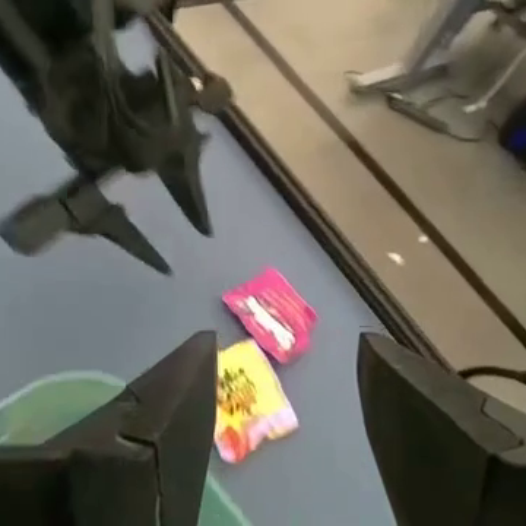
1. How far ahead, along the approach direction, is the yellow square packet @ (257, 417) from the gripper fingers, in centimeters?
In the gripper's forward direction, the gap from the tips to the yellow square packet @ (257, 417) measures 22.4 centimeters.
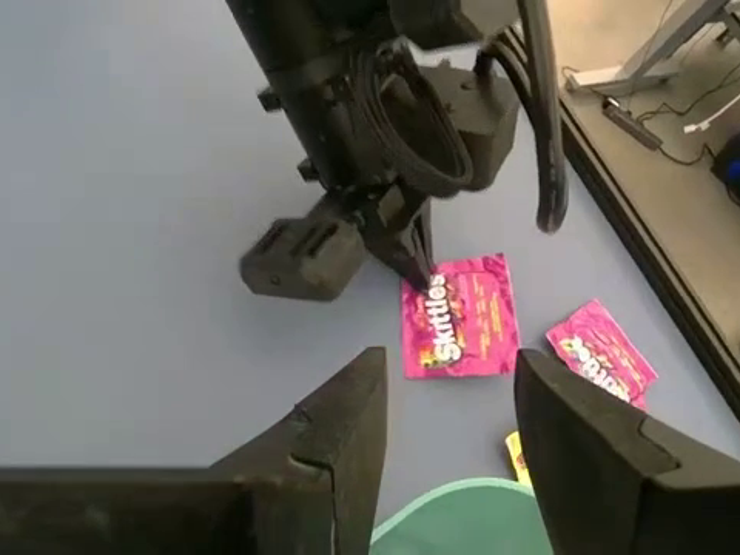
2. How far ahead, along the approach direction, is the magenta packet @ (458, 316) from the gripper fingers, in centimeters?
In the gripper's forward direction, the gap from the tips to the magenta packet @ (458, 316) measures 19.0 centimeters.
